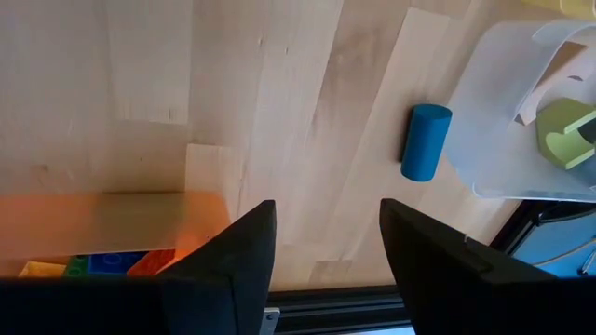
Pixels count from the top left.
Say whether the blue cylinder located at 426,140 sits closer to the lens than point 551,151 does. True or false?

True.

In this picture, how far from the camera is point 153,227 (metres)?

About 0.210m.

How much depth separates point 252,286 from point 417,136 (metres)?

About 0.174m.

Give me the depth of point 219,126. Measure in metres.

About 0.226m.

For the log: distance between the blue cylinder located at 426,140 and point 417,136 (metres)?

About 0.007m.

